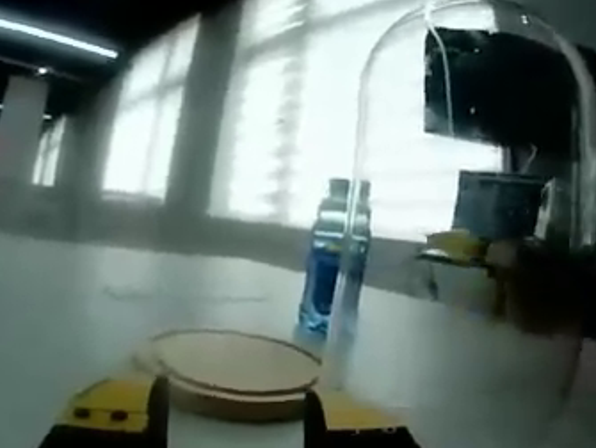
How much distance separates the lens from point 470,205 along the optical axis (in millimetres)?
1073

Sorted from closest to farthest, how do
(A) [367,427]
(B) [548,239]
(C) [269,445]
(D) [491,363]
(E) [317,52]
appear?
(A) [367,427], (C) [269,445], (B) [548,239], (D) [491,363], (E) [317,52]

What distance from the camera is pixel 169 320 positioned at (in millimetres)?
447

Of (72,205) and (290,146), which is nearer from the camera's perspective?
(72,205)

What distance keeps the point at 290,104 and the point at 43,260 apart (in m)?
1.616

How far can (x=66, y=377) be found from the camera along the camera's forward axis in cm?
21.7

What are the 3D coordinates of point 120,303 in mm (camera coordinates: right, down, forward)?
(-243, 111, 471)

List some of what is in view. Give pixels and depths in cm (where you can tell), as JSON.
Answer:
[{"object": "bottle", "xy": [328, 262], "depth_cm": 50.7}, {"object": "dome", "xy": [474, 198]}]

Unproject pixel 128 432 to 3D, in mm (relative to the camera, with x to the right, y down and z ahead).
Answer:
(-40, 52, 75)

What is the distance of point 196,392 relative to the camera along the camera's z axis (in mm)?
227

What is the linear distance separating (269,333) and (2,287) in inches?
14.54

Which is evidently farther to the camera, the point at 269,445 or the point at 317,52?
the point at 317,52

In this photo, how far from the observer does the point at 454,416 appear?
0.878 ft

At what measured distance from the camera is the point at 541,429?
23.2 centimetres

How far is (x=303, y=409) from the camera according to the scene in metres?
0.243

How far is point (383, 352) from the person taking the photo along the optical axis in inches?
18.00

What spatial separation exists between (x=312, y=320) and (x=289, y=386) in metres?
0.259

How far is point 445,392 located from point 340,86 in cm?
167.5
